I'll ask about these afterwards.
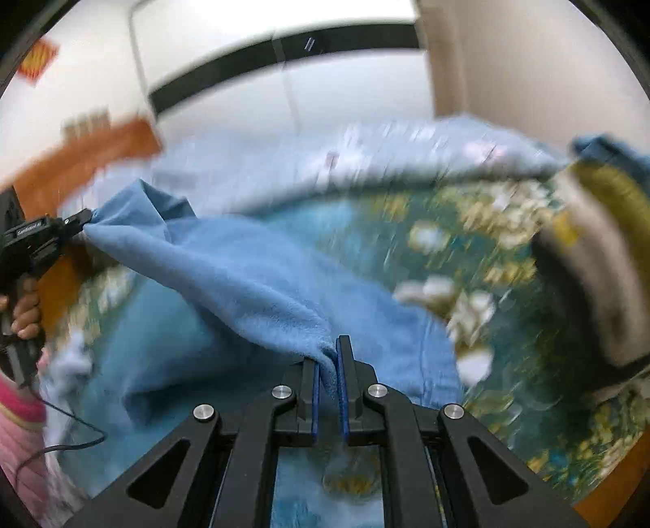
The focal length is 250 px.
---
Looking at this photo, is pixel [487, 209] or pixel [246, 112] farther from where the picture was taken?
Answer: pixel [246, 112]
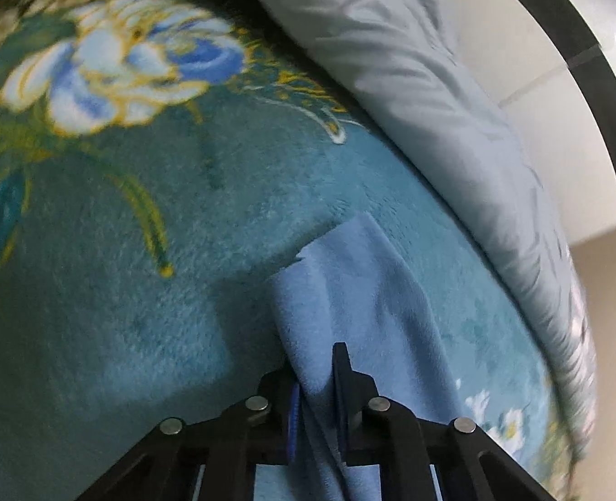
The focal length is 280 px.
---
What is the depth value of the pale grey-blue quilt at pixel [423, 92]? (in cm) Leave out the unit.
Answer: 19.2
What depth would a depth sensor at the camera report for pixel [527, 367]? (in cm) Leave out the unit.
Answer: 25.7
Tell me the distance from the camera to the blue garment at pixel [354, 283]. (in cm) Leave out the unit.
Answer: 14.0
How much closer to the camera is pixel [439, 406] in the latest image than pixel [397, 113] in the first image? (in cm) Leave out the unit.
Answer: 134.5
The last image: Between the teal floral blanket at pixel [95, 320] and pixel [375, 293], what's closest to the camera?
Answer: teal floral blanket at pixel [95, 320]
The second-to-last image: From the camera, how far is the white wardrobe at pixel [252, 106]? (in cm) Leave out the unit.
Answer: 138.0
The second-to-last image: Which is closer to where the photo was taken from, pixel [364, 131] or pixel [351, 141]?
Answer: pixel [351, 141]
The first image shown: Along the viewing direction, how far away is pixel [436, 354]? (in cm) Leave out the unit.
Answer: 17.1
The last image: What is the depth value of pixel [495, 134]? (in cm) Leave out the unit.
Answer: 27.3
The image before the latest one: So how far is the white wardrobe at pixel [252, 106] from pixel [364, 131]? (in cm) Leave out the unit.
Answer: 91.3
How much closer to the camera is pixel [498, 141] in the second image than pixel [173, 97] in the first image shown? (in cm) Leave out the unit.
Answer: 95.0
